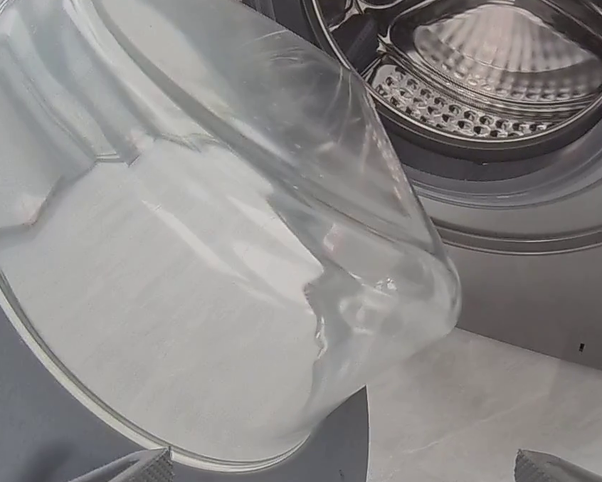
Operator: Tell me if the spot at pixel (576, 61) is beyond 30 centimetres from the camera.
Robot: yes
Operator: Judging from the image, how far is the spot at pixel (516, 365) from the spot at pixel (576, 61)?
Robot: 44.5 centimetres
Operator: The spot at pixel (500, 220) nearer to the lens than the spot at pixel (551, 78)?
Robot: yes
Operator: Which is further off, the spot at pixel (437, 453) or the spot at pixel (417, 388)?
Robot: the spot at pixel (417, 388)
Operator: What's the length of the vector from the spot at pixel (417, 388) to the spot at pixel (500, 220)?
Robot: 32.5 centimetres
Operator: Need depth of the spot at pixel (516, 365) from the camera.
Robot: 47.6 centimetres
Operator: Tell me the distance from the camera to the spot at pixel (385, 16).
Robot: 54.0 centimetres
